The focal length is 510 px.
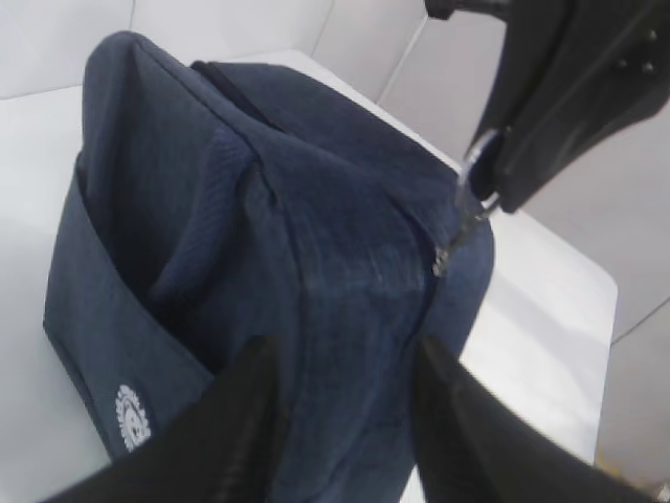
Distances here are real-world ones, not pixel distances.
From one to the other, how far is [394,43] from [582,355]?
0.80 metres

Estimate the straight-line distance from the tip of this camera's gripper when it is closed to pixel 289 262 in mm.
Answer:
30

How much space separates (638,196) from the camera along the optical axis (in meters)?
1.10

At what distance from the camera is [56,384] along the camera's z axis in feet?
1.01

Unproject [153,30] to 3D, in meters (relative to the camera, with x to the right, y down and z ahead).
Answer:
(-0.189, -0.211, 0.540)

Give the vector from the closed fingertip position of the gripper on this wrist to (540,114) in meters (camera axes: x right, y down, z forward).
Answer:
(0.055, -0.065, 0.024)

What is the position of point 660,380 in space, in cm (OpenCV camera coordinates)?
(76.3, 34.4, 122.2)

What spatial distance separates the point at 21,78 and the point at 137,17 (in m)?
0.12

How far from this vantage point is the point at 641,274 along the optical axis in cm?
116.4

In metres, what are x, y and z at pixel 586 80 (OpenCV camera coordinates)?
(0.069, -0.042, 0.143)

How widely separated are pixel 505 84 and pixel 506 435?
0.11 m

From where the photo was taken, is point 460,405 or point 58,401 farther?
point 58,401

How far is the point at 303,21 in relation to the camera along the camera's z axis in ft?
2.51

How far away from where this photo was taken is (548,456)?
0.07 metres

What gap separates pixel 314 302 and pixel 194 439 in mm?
56

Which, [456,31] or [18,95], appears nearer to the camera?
[18,95]

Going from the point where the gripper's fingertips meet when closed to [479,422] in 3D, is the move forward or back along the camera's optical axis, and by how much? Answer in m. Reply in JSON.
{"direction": "back", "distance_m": 0.040}

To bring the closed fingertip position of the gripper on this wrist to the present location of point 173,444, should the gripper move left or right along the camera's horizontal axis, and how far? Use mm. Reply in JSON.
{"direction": "left", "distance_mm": 25}

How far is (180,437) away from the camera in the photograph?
7.6 cm

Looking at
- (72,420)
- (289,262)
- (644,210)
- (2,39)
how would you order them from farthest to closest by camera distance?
(644,210) → (2,39) → (72,420) → (289,262)

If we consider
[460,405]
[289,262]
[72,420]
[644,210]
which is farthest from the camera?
[644,210]

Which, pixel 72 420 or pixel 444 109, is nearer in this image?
pixel 72 420

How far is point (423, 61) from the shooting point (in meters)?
1.20

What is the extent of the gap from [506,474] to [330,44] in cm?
89.2

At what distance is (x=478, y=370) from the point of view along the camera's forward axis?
47.3cm

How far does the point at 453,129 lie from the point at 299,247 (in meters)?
1.17

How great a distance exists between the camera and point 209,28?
0.61 meters
